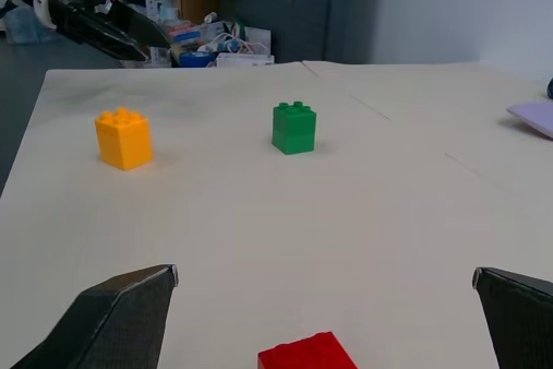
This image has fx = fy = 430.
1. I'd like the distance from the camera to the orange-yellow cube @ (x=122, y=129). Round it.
about 0.33 meters
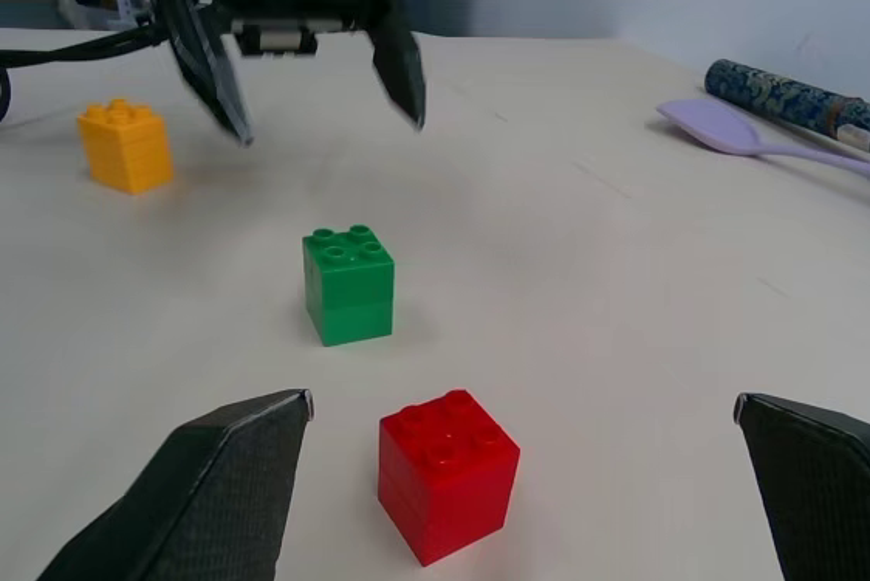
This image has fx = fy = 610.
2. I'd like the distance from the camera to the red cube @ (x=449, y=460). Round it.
about 0.16 meters
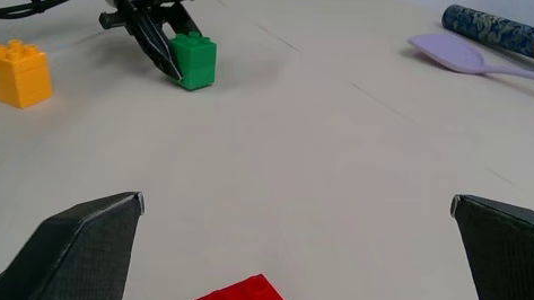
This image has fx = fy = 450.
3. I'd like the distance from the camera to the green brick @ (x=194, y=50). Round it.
about 0.37 meters
